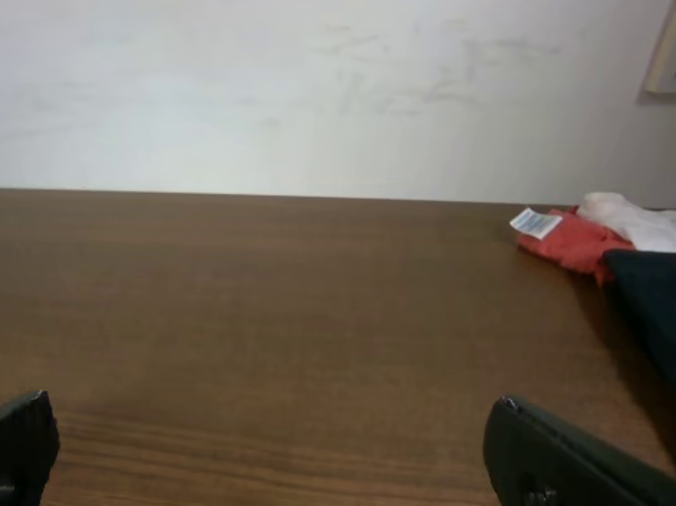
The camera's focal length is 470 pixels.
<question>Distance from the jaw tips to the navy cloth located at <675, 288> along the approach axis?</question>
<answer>Approximately 9.6in.</answer>
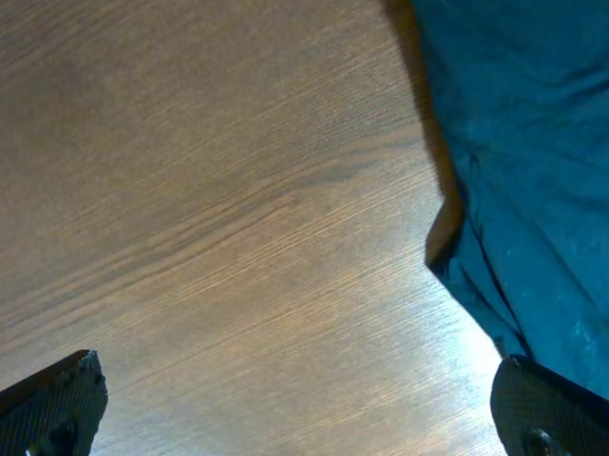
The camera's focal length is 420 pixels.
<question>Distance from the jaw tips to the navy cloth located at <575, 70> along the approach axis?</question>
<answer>Approximately 8.2in.</answer>
